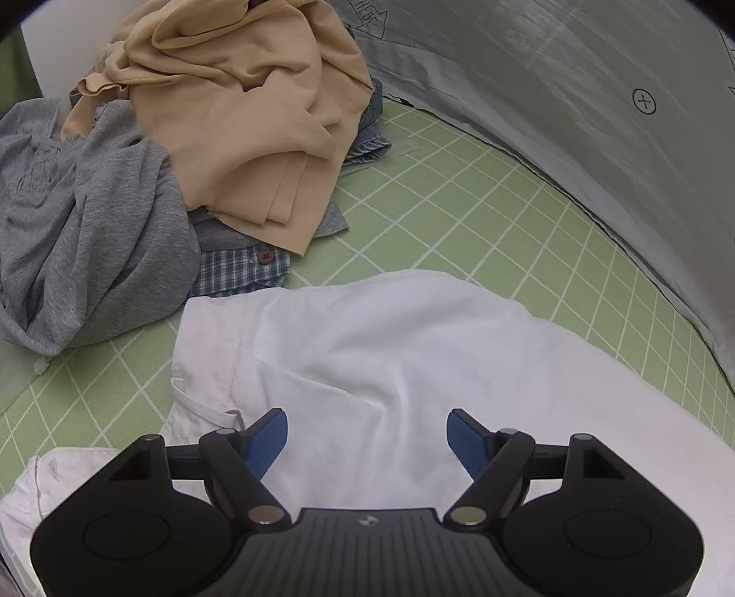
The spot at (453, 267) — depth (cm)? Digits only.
26.5
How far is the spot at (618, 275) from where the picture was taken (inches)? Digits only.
11.5
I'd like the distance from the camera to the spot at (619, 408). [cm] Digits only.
22.4
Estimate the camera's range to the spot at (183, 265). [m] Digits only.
0.201
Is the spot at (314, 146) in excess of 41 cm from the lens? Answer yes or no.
No.
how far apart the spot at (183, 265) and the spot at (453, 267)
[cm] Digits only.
20.2
